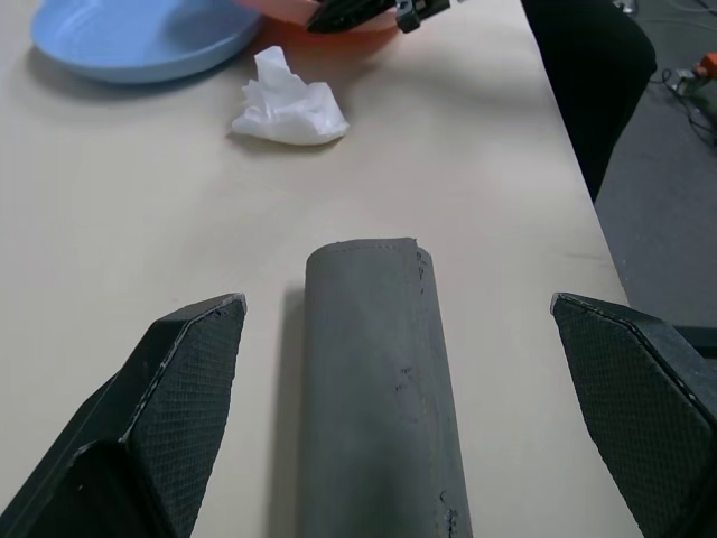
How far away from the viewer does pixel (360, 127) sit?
12.1 inches.

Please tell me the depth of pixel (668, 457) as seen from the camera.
2.5 inches.

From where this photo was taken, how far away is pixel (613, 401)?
3.1 inches.

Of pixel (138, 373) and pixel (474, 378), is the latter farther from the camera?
Yes.

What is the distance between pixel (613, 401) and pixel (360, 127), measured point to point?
10.4 inches.

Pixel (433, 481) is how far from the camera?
5.7 inches.

